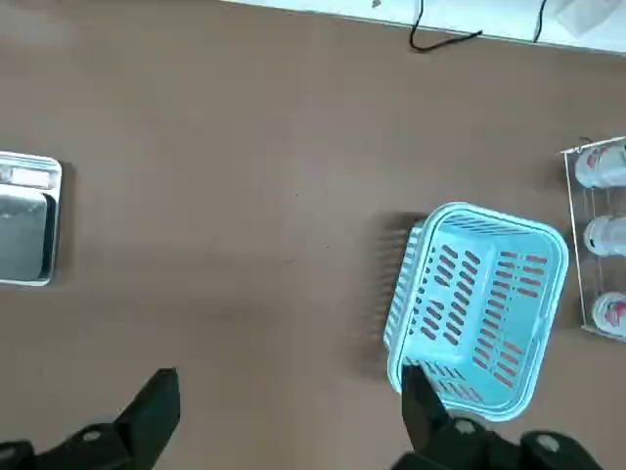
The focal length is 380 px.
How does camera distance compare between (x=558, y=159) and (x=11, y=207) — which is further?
(x=558, y=159)

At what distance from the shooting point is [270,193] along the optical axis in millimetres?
635

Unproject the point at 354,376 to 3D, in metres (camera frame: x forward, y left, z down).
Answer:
(0.653, -0.070, 0.241)

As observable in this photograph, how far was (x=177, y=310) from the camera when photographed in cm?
63.4

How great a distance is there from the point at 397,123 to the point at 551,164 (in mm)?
280

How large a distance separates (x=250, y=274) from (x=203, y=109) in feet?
0.936

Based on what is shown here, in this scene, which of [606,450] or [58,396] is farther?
[606,450]

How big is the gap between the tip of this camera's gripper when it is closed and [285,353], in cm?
51.3

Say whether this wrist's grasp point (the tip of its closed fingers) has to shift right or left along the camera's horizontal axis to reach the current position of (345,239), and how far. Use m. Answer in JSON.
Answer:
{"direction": "right", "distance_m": 0.062}

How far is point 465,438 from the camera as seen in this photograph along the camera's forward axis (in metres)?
0.091

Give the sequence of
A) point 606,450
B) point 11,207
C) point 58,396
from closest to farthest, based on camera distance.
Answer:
point 11,207 → point 58,396 → point 606,450

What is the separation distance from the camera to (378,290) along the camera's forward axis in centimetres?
64.9

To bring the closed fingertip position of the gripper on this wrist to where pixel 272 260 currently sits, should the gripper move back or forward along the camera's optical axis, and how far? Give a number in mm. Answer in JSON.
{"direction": "forward", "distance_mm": 483}

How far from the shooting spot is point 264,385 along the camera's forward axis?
646 millimetres

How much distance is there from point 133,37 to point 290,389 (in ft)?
2.103

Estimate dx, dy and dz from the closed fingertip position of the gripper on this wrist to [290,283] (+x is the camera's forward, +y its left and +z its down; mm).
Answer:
(486, 32, 25)

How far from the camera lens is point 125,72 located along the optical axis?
0.616 m

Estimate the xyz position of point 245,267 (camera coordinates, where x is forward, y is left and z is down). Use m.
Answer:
(0.637, 0.116, 0.052)

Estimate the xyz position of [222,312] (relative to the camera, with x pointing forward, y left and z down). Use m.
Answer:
(0.638, 0.155, 0.128)

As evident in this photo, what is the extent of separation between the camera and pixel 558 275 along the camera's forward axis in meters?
0.505

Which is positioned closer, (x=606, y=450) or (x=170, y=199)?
(x=170, y=199)

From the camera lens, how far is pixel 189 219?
0.630 metres

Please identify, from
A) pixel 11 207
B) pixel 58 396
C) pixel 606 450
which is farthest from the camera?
pixel 606 450

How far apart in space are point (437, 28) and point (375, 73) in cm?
13.3

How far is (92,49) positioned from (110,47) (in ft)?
0.093

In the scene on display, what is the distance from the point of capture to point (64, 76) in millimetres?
612

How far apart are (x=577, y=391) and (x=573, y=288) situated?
0.608 ft
